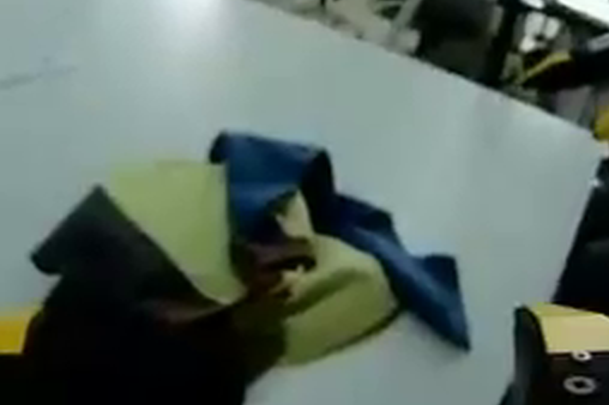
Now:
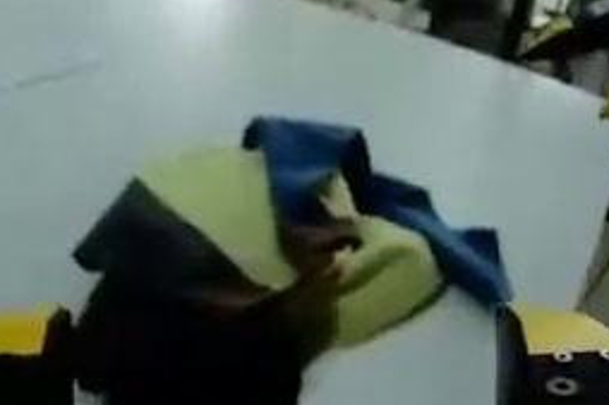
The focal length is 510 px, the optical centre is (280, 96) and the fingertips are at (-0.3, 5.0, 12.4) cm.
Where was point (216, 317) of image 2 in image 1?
[165, 328]
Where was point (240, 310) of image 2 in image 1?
[188, 323]
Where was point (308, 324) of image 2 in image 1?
[256, 341]
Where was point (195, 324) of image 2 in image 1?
[144, 335]
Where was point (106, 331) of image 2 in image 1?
[59, 337]
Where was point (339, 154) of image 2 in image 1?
[300, 173]
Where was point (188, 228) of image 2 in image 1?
[143, 239]
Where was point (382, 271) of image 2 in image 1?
[333, 293]
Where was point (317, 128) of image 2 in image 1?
[282, 145]
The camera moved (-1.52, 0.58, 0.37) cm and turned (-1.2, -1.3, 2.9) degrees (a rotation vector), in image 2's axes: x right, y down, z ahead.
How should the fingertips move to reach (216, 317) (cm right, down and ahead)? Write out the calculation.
Same point in image 1: (165, 328)
Lens distortion: too large to triangulate
Depth by eye ≈ 23.0 cm
Right of the camera ≈ -3.1 cm
Down from the camera ≈ 10.7 cm
Offset = (right, down, depth) - fingertips = (-3.1, 10.7, 23.0) - (-0.3, 5.0, 12.4) = (-2.8, 5.7, 10.6) cm
Between the fingers? no
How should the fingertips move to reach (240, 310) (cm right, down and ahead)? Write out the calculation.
Same point in image 1: (188, 323)
Lens distortion: too large to triangulate
Depth by eye ≈ 23.0 cm
Right of the camera ≈ -1.9 cm
Down from the camera ≈ 10.3 cm
Offset = (right, down, depth) - fingertips = (-1.9, 10.3, 23.0) - (-0.3, 5.0, 12.4) = (-1.6, 5.3, 10.6) cm
Between the fingers? no
